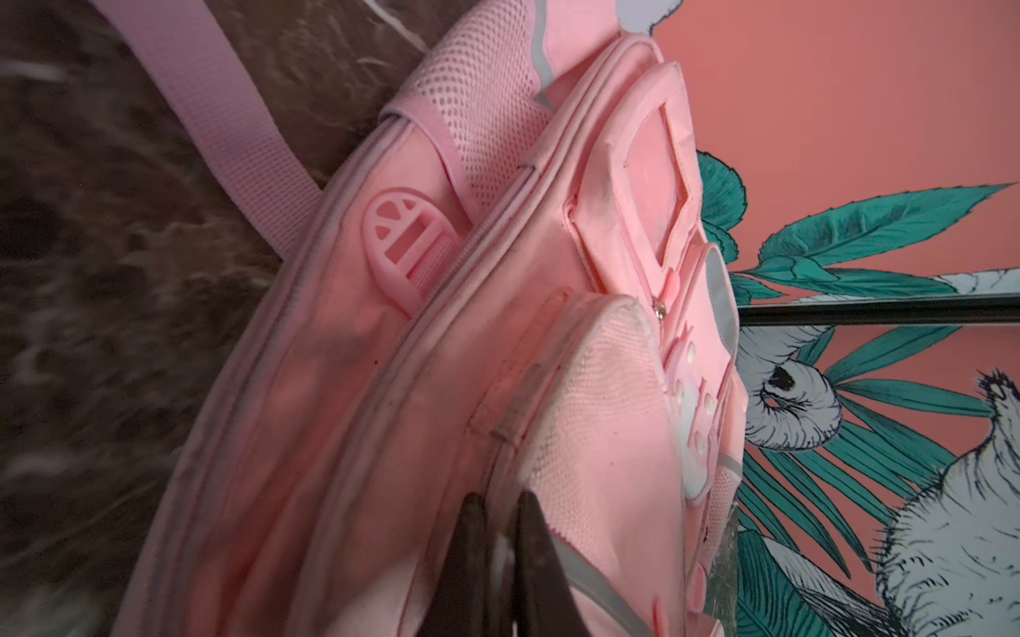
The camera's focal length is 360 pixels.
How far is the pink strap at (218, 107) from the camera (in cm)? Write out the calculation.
True size ≈ 2.4 cm
Edge pixels: (187, 130), (253, 83)
Apparent size = √((253 − 187)² + (130 − 83)²) = 81 px
Distance = focal length × true size / apparent size = 360 × 2.4 / 81 = 10.7 cm
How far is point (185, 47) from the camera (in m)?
0.100
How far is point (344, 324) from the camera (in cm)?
10.3
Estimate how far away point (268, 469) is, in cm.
9.0
